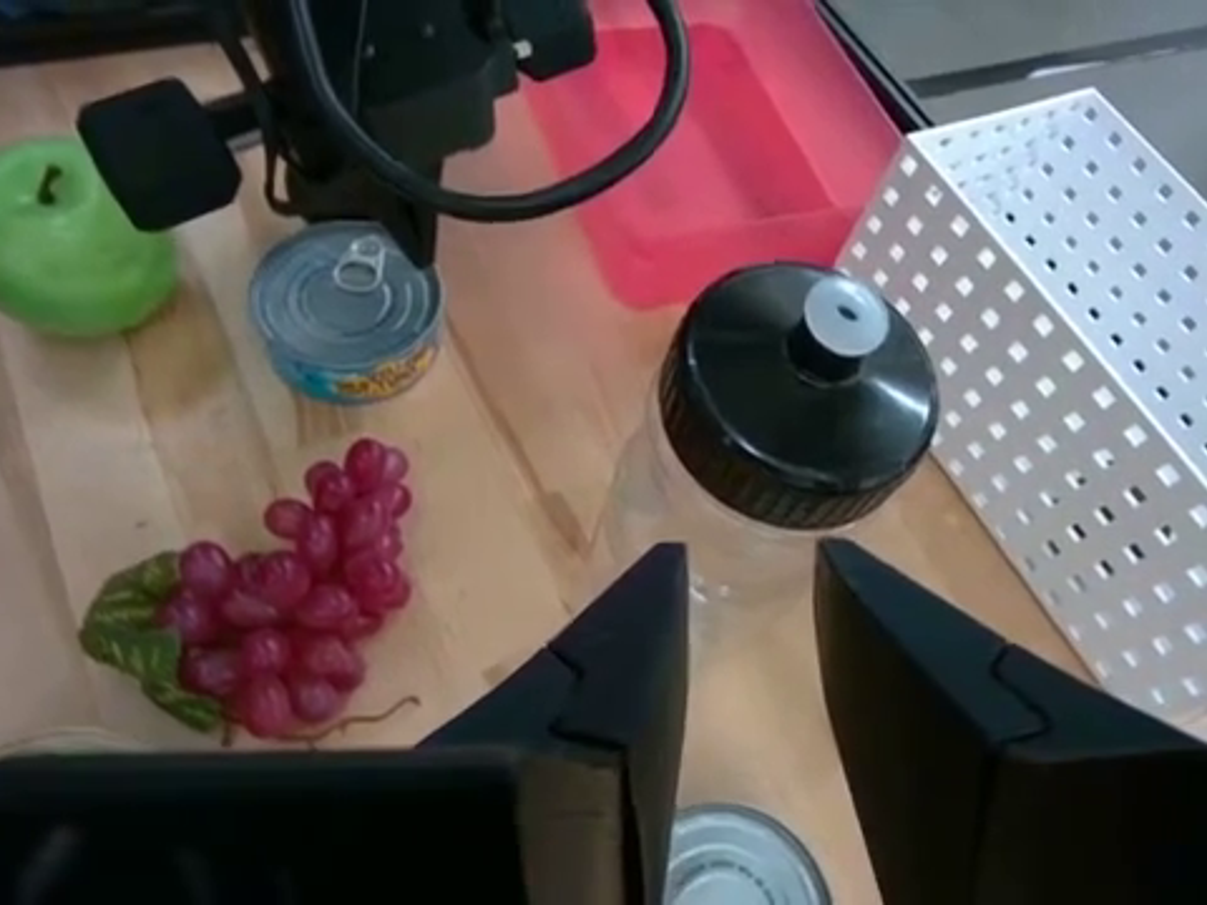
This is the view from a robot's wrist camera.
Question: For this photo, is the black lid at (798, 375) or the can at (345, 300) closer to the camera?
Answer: The black lid.

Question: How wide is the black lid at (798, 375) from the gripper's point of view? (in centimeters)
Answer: 6.3cm.

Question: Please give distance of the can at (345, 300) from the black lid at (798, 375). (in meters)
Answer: 0.266m.

